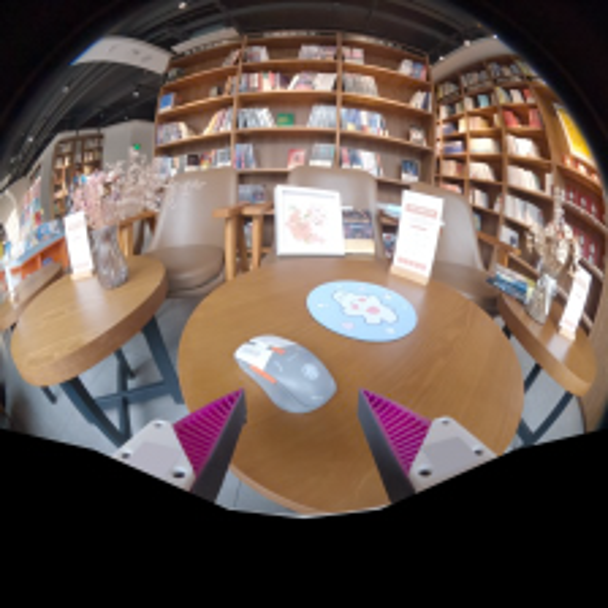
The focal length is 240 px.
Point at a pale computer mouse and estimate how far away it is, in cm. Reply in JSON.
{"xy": [289, 373], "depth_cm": 23.6}
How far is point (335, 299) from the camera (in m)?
0.435
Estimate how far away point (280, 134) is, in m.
1.689
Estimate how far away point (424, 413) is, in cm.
22.0
